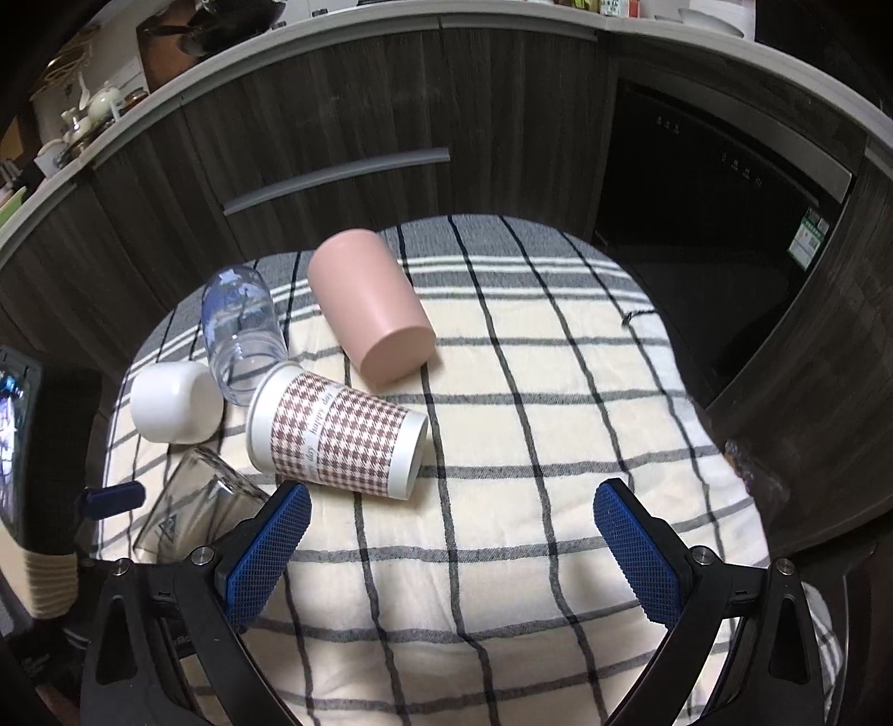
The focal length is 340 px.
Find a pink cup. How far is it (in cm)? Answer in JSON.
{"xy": [371, 306], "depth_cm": 21.8}
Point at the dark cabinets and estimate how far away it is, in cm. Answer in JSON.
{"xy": [334, 112], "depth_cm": 54.8}
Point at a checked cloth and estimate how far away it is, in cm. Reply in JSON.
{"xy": [530, 447], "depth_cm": 21.9}
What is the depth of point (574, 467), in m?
0.208
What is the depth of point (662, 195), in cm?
54.1
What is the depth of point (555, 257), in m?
0.326
